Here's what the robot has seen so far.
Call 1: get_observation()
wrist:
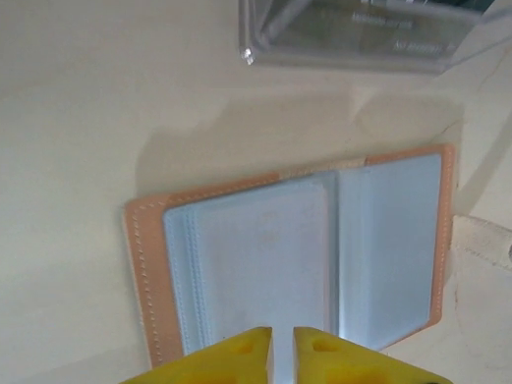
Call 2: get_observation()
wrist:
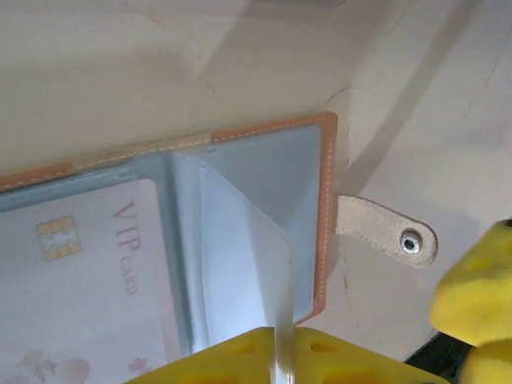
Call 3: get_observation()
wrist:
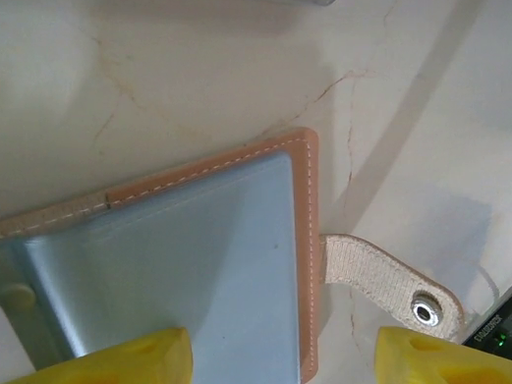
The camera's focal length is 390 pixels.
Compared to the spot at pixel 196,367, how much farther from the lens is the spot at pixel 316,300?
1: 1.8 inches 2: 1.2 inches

2

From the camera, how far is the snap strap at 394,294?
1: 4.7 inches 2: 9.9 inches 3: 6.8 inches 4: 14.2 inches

1

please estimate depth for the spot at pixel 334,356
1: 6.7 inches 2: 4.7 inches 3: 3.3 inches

1

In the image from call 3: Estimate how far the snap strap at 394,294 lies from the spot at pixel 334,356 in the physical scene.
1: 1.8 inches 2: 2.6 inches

2

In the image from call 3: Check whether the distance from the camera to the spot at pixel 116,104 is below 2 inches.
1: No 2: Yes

1

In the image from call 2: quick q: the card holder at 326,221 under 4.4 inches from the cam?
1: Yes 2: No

2

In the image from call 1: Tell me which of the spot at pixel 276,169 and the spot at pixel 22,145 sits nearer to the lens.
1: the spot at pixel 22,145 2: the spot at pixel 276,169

1

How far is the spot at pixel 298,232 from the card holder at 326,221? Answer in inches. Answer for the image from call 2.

0.9 inches.

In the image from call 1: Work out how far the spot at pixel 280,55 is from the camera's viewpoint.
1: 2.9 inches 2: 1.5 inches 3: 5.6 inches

3

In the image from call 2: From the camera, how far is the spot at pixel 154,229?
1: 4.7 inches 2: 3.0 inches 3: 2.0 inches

1

